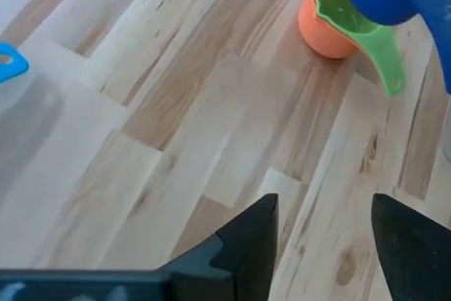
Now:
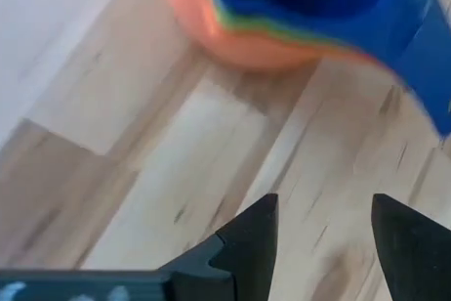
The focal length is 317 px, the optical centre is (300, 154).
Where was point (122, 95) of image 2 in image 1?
[237, 179]
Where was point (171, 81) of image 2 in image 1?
[256, 171]
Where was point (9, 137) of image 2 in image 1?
[197, 202]
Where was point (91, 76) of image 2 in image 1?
[225, 173]
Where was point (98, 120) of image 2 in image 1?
[229, 192]
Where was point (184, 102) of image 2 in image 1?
[263, 179]
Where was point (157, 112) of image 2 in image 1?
[252, 185]
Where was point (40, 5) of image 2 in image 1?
[205, 147]
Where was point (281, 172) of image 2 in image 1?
[311, 208]
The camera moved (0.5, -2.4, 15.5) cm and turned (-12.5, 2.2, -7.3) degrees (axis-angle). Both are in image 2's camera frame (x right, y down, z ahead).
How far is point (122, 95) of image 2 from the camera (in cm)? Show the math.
Match in image 1: (237, 179)
Lens distortion: small
Corrected for the turn = (237, 179) rotated by (12.5, -2.2, 7.3) degrees = (225, 100)
Disparity in x = 225 - 122 = 103 px
Pixels from centre = 225 - 300 = -75 px
Depth = (focal length * move right - pixels from centre * move ahead) / disparity = (317 * 0.5 - (-75) * 15.5) / 103 = (158.5 - (-1162.5)) / 103 = 1321 / 103 = 12.8 cm
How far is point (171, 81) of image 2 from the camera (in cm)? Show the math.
Match in image 1: (256, 171)
Lens distortion: small
Corrected for the turn = (256, 171) rotated by (12.5, -2.2, 7.3) degrees = (245, 95)
Disparity in x = 245 - 171 = 74 px
Pixels from centre = 245 - 300 = -55 px
Depth = (focal length * move right - pixels from centre * move ahead) / disparity = (317 * 0.5 - (-55) * 15.5) / 74 = (158.5 - (-852.5)) / 74 = 1011 / 74 = 13.7 cm
